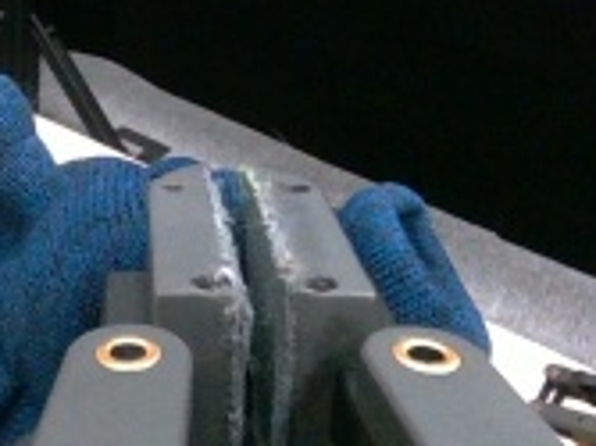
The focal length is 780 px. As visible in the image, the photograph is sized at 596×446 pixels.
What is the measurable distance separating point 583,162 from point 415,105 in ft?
0.89

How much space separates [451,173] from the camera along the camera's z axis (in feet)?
4.58

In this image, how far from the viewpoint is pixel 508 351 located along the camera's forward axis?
528 mm

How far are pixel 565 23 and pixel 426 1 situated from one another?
0.673 ft

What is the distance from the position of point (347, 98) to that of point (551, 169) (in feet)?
1.16

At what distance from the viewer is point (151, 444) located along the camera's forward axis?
0.06 m

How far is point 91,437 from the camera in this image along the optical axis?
6.2 cm

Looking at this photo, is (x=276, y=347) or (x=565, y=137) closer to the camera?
(x=276, y=347)

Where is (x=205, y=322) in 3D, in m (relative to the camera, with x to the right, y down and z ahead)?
(-0.010, 0.011, 0.084)

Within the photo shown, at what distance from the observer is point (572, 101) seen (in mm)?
1237

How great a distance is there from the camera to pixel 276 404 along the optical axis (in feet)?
0.29

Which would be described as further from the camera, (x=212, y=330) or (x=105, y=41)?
(x=105, y=41)

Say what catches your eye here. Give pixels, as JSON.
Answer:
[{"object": "blue knit", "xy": [12, 251]}]

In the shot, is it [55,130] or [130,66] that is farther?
[130,66]

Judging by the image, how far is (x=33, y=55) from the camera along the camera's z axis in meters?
1.63

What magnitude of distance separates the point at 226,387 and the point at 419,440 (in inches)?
1.03

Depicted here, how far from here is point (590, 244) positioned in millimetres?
1345

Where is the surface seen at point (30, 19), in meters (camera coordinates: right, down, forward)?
(-0.567, -0.432, 1.557)
